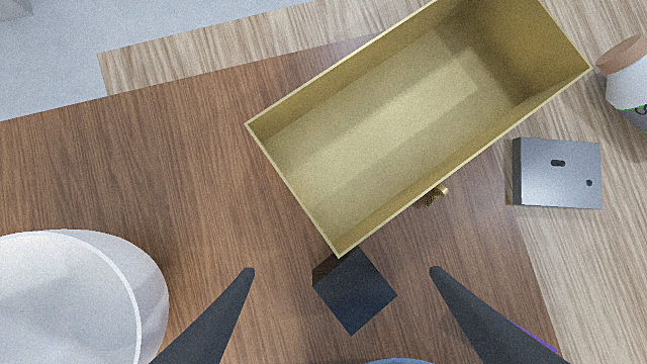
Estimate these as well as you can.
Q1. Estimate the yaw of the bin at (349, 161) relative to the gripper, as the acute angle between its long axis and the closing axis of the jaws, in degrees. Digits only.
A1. 35

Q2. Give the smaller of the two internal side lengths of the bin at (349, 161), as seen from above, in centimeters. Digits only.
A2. 11

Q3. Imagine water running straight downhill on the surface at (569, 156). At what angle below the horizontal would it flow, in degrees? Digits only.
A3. 0

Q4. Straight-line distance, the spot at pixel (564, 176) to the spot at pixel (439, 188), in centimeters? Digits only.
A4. 12

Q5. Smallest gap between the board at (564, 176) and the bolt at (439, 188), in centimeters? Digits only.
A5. 7

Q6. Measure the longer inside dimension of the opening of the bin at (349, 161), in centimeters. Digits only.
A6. 24

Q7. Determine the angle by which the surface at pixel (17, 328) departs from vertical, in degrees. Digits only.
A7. 29

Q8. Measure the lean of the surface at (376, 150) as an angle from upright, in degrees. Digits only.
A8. 90

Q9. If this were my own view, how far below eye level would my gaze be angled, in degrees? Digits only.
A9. 84

